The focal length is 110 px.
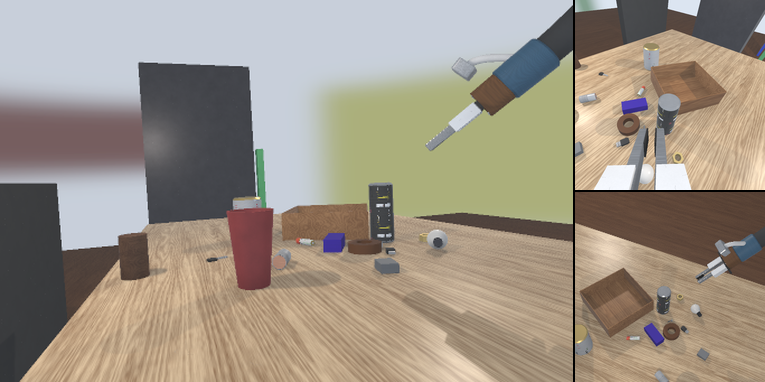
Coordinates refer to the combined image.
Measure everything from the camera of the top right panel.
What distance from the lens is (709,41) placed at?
1378 mm

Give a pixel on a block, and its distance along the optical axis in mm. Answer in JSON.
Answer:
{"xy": [634, 105], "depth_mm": 371}

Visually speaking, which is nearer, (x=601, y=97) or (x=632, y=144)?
(x=632, y=144)

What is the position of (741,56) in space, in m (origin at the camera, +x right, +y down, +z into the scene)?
(0.462, -0.253, 0.787)

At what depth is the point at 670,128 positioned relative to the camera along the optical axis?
0.314m

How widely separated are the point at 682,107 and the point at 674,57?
407 mm

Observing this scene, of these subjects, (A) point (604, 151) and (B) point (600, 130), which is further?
(B) point (600, 130)

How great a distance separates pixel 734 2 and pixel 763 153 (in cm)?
128.3

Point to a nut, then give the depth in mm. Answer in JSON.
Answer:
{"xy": [680, 156], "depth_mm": 301}

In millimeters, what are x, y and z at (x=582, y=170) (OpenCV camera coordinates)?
(-209, 182, 254)

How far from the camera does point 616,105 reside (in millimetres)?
393

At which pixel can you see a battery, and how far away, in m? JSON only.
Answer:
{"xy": [641, 91], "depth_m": 0.438}

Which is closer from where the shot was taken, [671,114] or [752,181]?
[671,114]

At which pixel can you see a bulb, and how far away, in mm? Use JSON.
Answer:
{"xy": [646, 174], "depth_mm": 240}

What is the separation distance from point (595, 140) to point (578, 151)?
4.6cm

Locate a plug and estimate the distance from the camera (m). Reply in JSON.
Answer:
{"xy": [623, 142], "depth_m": 0.302}

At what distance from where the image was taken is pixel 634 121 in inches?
13.40

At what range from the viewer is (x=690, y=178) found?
28.0 centimetres

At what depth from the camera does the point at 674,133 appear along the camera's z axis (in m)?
0.352

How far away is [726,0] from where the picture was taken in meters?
1.105

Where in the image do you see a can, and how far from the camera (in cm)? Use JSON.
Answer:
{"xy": [667, 112], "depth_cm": 25.3}

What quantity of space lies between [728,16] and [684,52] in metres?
0.810

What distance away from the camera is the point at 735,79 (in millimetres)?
597
